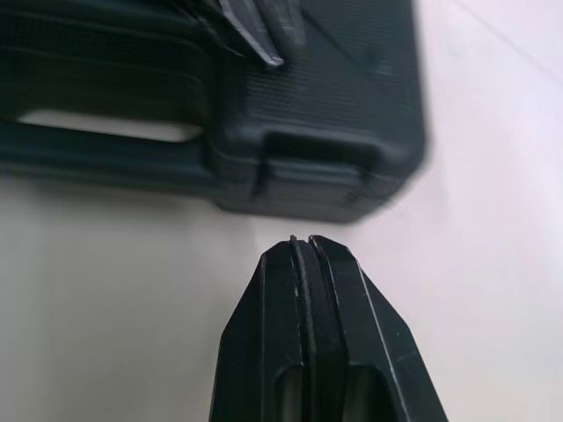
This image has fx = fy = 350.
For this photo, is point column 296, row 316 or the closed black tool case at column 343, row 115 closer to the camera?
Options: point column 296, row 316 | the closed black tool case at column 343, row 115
point column 296, row 316
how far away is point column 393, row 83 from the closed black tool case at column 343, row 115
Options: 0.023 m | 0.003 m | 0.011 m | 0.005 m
0.023 m
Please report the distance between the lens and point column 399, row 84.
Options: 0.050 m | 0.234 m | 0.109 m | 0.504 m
0.109 m
